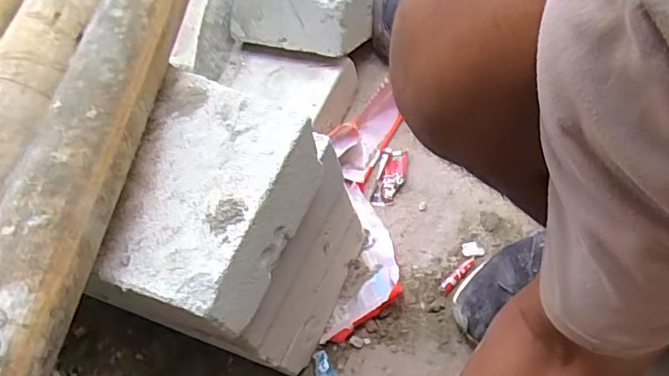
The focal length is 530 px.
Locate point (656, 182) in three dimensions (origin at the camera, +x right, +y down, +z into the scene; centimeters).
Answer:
(11.0, -0.2, 16.7)

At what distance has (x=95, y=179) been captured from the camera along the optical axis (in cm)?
36.0

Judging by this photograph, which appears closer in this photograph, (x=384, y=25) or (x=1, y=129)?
(x=1, y=129)

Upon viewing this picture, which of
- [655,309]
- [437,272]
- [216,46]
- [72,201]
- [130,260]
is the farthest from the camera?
[216,46]

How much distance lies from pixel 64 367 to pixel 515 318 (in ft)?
1.84

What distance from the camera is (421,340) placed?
60.2cm

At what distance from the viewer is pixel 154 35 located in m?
0.44

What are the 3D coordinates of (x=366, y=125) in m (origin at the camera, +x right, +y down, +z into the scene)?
(0.050, -0.089, 0.770)

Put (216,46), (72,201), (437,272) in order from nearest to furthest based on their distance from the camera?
(72,201)
(437,272)
(216,46)

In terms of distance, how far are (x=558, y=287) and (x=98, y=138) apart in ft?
0.99

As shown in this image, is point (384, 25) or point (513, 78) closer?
point (513, 78)

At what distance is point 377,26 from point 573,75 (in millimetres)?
669

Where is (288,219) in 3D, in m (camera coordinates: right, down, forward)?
(-0.034, 0.026, 0.433)

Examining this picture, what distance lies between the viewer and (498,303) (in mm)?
569

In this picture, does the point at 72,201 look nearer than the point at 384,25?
Yes

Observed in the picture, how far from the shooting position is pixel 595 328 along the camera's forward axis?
25.4 centimetres

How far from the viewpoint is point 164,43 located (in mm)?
449

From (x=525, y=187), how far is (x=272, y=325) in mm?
301

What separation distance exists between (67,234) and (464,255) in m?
0.45

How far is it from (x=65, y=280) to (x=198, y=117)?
0.16 m

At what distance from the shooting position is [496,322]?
1.152 ft

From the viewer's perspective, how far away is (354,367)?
60.4 centimetres

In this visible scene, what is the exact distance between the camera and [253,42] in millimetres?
775
